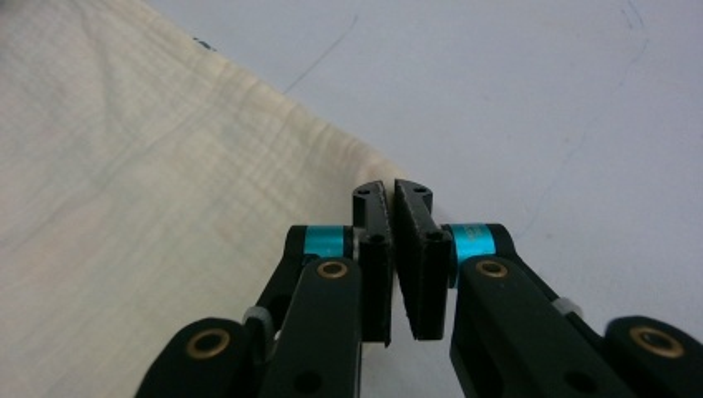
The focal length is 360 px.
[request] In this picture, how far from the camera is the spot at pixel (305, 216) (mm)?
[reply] 146 millimeters
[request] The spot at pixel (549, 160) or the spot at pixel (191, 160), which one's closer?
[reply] the spot at pixel (549, 160)
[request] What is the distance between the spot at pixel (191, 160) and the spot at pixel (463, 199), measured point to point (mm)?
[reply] 126 millimeters
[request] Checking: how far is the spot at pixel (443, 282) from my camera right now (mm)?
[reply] 79 millimeters
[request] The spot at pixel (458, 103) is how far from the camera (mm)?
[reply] 168 millimeters
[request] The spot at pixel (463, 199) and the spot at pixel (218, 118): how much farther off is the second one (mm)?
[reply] 37 millimeters
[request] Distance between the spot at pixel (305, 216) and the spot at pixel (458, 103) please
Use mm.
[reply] 88 millimeters
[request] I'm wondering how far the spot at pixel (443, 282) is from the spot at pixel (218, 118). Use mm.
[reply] 148 millimeters
